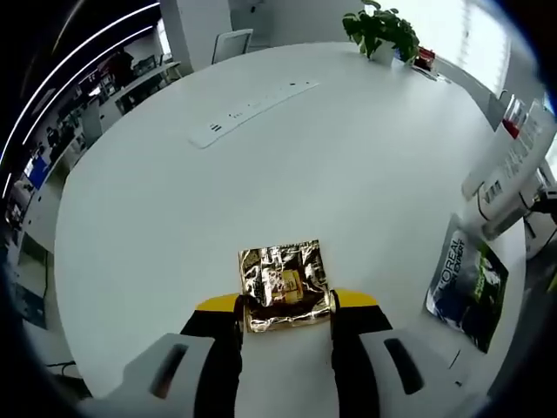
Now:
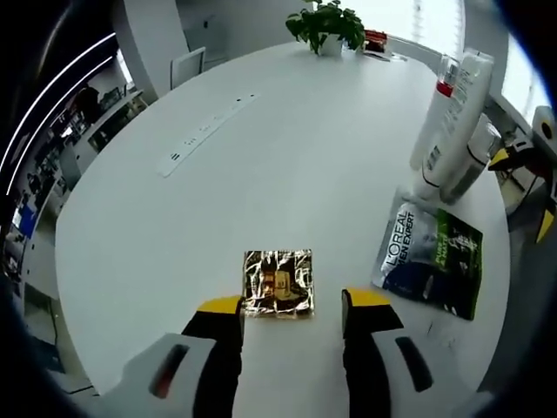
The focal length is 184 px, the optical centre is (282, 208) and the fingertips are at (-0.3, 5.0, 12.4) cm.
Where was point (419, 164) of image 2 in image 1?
[470, 193]
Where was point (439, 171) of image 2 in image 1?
[495, 207]
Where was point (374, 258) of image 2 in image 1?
[429, 281]
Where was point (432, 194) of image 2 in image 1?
[480, 227]
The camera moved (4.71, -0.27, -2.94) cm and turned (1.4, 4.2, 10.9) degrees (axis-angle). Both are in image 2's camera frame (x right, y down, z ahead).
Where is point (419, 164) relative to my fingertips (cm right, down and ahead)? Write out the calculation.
Same point in image 1: (470, 193)
Lens distortion: too large to triangulate
Estimated depth ≈ 19.5 cm
Right of the camera ≈ 18.6 cm
Down from the camera ≈ -6.0 cm
Offset = (right, down, depth) − fingertips = (18.6, -6.0, 19.5) − (-0.3, 5.0, 12.4) = (18.9, -11.0, 7.1) cm
Between the fingers? no
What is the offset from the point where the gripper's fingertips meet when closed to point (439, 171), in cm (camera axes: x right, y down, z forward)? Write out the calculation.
Same point in image 1: (495, 207)
Lens distortion: too large to triangulate
Estimated depth ≈ 13.5 cm
Right of the camera ≈ 16.0 cm
Down from the camera ≈ -3.7 cm
Offset = (right, down, depth) − fingertips = (16.0, -3.7, 13.5) − (-0.3, 5.0, 12.4) = (16.3, -8.7, 1.1) cm
Between the fingers? no
